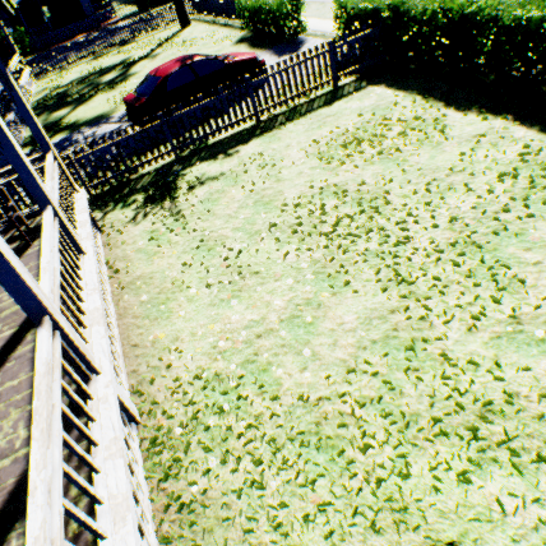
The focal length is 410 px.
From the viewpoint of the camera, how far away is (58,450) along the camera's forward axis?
9.71 ft

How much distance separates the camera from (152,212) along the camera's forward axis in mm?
8642

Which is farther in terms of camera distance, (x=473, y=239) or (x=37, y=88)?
(x=37, y=88)

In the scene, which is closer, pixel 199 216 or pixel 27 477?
pixel 27 477

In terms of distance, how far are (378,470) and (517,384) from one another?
5.54 feet

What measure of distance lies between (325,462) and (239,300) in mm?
2601

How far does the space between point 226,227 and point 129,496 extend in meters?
5.10

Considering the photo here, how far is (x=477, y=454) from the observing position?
4.27 meters

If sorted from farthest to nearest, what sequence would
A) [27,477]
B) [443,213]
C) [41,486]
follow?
1. [443,213]
2. [27,477]
3. [41,486]

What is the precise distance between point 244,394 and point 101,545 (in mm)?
2260

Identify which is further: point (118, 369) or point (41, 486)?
point (118, 369)

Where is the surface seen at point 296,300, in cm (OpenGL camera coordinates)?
(30, -37, -608)

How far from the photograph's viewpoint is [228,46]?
18.5 metres

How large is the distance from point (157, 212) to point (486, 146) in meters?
6.60

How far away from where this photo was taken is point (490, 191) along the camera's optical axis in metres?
6.79

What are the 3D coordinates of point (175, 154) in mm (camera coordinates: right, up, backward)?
(-2667, 3209, -10517)

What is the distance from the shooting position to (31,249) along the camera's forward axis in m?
6.90

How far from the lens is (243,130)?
10.9 metres

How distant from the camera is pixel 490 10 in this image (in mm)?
8484

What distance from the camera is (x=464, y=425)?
14.7ft

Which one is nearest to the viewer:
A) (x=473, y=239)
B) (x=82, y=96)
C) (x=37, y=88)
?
(x=473, y=239)

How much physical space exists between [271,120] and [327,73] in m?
2.21

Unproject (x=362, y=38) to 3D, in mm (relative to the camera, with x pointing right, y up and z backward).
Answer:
(2696, 7167, -12155)
